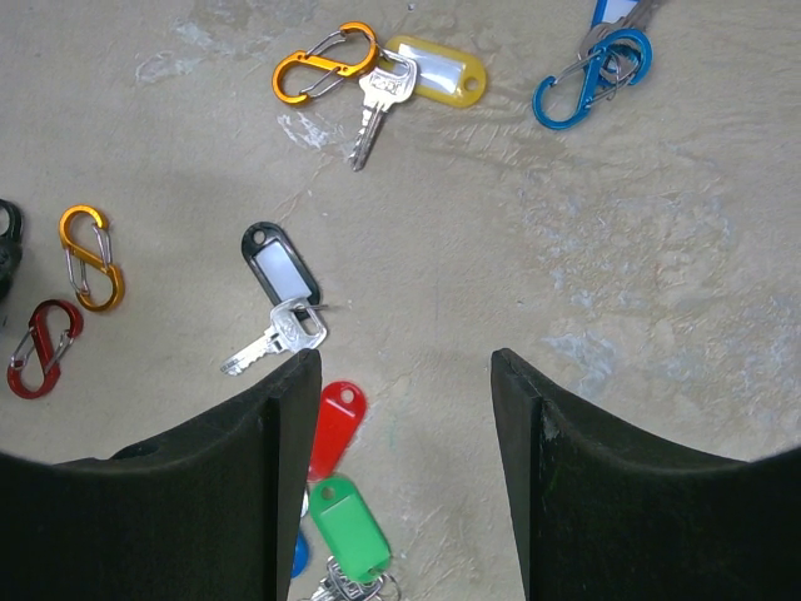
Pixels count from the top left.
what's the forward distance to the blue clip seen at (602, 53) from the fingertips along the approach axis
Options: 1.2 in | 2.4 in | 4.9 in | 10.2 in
4.9 in

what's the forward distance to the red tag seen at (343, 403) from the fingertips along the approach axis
0.9 in

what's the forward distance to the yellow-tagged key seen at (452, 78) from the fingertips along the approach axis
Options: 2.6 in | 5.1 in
5.1 in

